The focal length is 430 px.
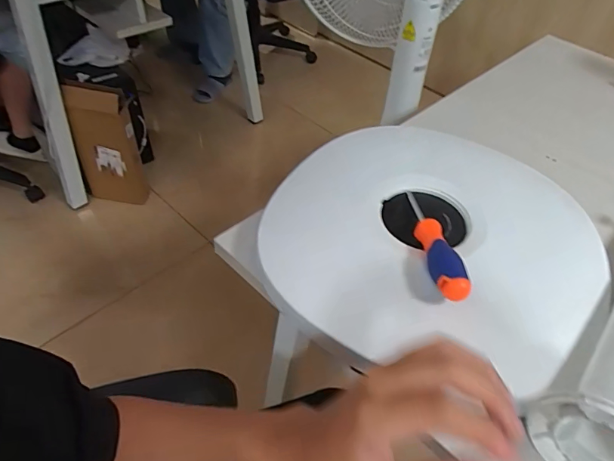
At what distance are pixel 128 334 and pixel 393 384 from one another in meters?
1.18

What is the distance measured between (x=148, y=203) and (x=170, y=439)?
1263mm

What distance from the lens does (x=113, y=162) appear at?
1.39 metres

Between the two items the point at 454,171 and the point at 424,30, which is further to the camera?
the point at 424,30

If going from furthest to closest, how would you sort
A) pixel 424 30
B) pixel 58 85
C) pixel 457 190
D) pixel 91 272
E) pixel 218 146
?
pixel 218 146
pixel 91 272
pixel 58 85
pixel 424 30
pixel 457 190

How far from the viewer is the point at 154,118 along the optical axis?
1864 millimetres

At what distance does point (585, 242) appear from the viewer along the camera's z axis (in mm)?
500

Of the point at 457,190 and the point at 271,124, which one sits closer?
the point at 457,190

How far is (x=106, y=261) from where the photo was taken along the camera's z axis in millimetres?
1373

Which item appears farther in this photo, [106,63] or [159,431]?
[106,63]

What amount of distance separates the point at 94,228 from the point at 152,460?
121.4cm

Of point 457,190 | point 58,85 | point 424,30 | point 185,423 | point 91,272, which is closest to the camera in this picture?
point 185,423

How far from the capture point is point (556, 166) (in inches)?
26.34

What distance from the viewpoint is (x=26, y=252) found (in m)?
1.34

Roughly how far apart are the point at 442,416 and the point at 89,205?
58.66 inches

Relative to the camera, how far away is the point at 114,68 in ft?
4.67

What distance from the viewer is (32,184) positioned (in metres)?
1.45

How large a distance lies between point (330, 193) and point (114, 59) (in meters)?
1.26

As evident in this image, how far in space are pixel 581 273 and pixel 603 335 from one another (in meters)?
0.09

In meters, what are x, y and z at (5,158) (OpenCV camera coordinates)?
(-0.982, -0.236, 1.466)

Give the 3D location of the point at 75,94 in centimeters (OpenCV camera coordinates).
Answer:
(-65.3, -38.4, 125.8)

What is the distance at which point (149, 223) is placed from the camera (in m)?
1.46

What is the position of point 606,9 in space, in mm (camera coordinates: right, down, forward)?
(1116, -822, 1549)
